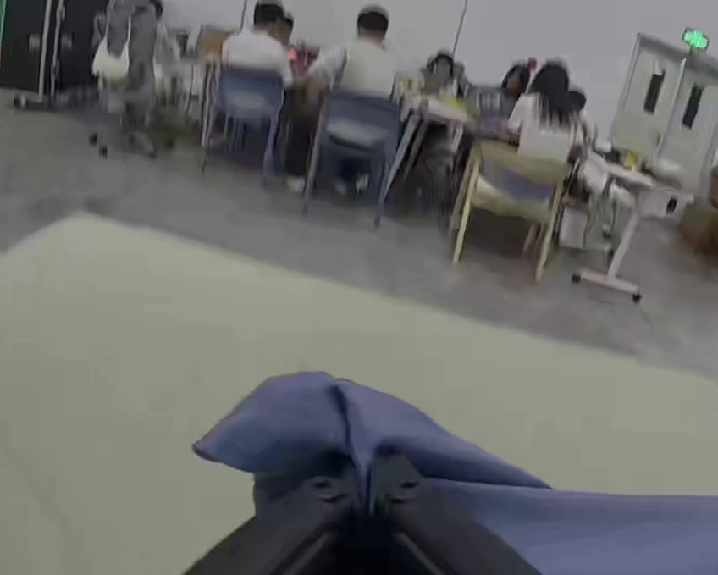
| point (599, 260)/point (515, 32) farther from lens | point (515, 32) |
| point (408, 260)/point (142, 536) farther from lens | point (408, 260) |
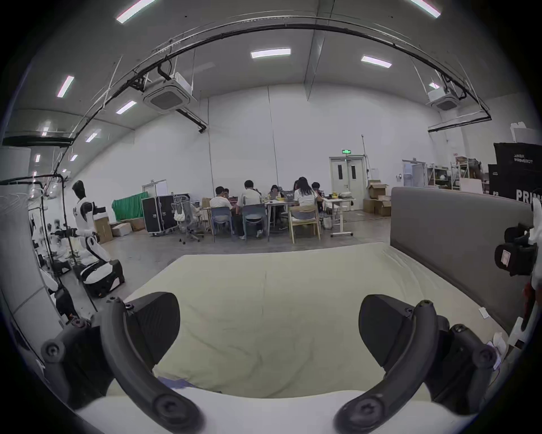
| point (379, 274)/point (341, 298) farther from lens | point (379, 274) |
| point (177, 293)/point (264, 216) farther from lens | point (264, 216) |
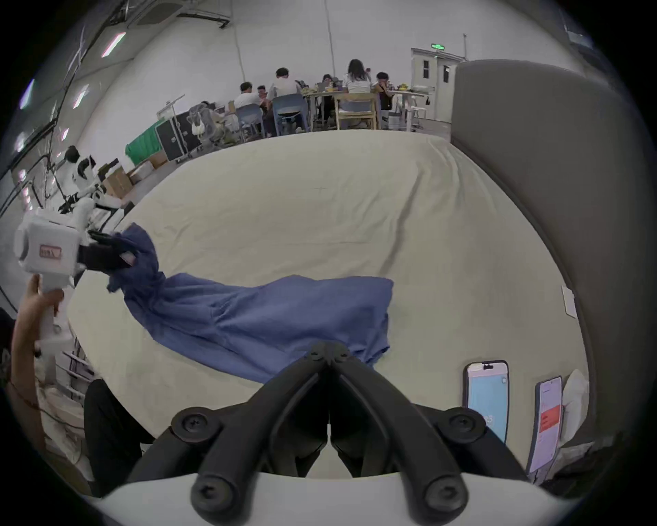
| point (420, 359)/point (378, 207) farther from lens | point (378, 207) |
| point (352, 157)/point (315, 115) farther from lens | point (315, 115) |
